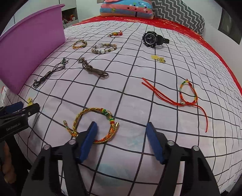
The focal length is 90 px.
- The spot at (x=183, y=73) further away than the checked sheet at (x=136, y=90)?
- Yes.
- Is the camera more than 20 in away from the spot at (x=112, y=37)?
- No.
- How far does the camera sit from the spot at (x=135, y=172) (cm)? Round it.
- About 8 cm.
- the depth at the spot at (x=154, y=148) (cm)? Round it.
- About 8 cm.
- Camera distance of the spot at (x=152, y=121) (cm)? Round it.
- About 12 cm.
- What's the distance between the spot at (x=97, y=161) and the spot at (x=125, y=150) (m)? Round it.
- About 0.04 m.
